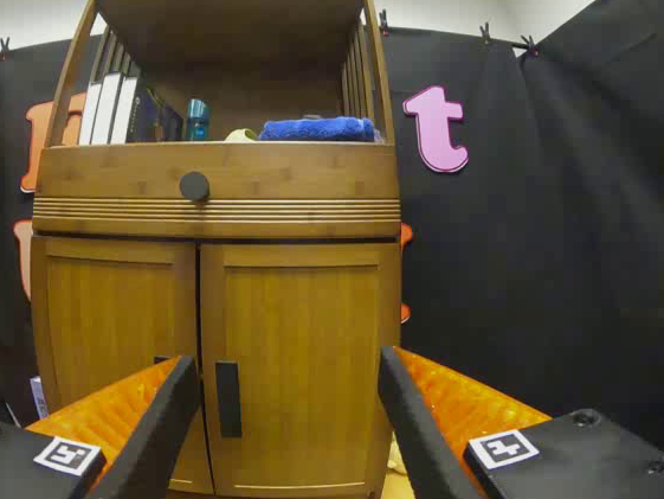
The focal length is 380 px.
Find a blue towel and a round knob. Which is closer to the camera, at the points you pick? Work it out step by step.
Blue towel: at (340, 127), depth ≈ 58.0 cm
Round knob: at (192, 183), depth ≈ 48.1 cm
Depths: 48.1 < 58.0
Answer: round knob
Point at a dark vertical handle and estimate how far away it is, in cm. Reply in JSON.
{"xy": [229, 405], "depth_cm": 42.8}
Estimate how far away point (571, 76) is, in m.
0.93
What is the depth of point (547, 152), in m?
0.98
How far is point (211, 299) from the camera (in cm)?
48.5
